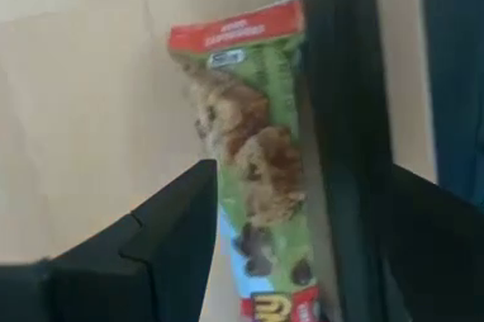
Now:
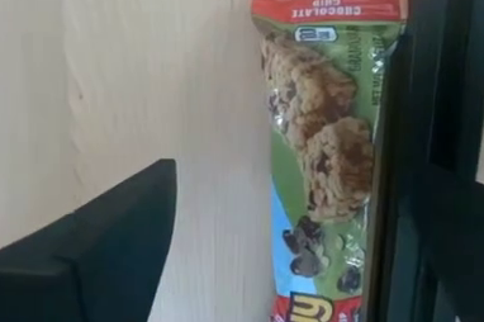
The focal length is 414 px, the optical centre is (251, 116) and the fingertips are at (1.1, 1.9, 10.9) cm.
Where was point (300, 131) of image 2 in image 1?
[226, 148]
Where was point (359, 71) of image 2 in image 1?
[268, 85]
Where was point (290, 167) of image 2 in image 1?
[227, 181]
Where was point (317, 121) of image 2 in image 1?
[239, 136]
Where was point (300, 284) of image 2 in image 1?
[257, 285]
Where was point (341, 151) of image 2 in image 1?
[267, 159]
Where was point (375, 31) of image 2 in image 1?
[277, 45]
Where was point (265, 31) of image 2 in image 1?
[182, 63]
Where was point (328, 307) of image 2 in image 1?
[286, 301]
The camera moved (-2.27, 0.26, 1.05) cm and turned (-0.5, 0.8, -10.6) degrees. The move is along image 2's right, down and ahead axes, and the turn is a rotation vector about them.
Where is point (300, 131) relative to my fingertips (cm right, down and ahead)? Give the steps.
Match in image 1: (226, 148)
Lens distortion: small
With the camera's turn undone = (226, 148) rotated by (0.5, -0.8, 10.6) degrees = (215, 139)
Disparity in x = 215 − 300 = -85 px
Pixels from centre = 215 − 251 = -36 px
Depth = (focal length × move right − pixels from centre × move ahead) / disparity = (414 × (-2.27) − (-36) × 1.05) / (-85) = (-939.78 − (-37.8)) / (-85) = -901.98 / (-85) = 10.6 cm
Right of the camera = (x − centre x) × depth / focal length = (300 − 251) × 10.6 / 414 = 1.3 cm
Down from the camera = (y − centre y) × depth / focal length = (131 − 116) × 10.6 / 414 = 0.4 cm
From the fingertips = (right, down, depth) − fingertips = (1.3, 0.4, 10.6) − (1.1, 1.9, 10.9) = (0.2, -1.5, -0.3) cm
Would the fingertips close on that exact spot? maybe
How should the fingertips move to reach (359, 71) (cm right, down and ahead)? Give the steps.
Match in image 1: (268, 85)
Lens distortion: small
With the camera's turn undone = (268, 85) rotated by (0.5, -0.8, 10.6) degrees = (268, 85)
Disparity in x = 268 − 359 = -91 px
Pixels from centre = 268 − 251 = 17 px
Depth = (focal length × move right − pixels from centre × move ahead) / disparity = (414 × (-2.27) − 17 × 1.05) / (-91) = (-939.78 − 17.85) / (-91) = -957.63 / (-91) = 10.5 cm
Right of the camera = (x − centre x) × depth / focal length = (359 − 251) × 10.5 / 414 = 2.7 cm
Down from the camera = (y − centre y) × depth / focal length = (71 − 116) × 10.5 / 414 = -1.1 cm
From the fingertips = (right, down, depth) − fingertips = (2.7, -1.1, 10.5) − (1.1, 1.9, 10.9) = (1.6, -3.0, -0.4) cm
Would the fingertips close on that exact spot? no
